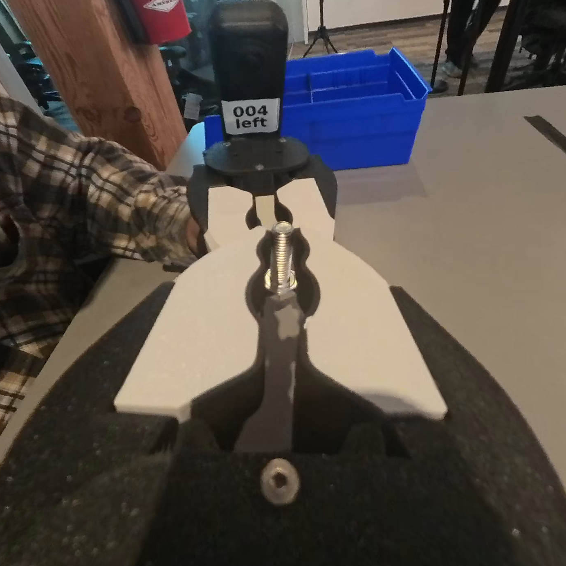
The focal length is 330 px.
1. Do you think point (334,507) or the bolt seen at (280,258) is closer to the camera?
Point (334,507) is nearer the lens.
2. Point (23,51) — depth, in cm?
307 cm.
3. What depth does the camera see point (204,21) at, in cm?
228 cm.
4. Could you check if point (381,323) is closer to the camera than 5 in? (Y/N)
Y
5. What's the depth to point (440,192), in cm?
Estimated at 41 cm.
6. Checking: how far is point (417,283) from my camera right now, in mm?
Maybe 320 mm.
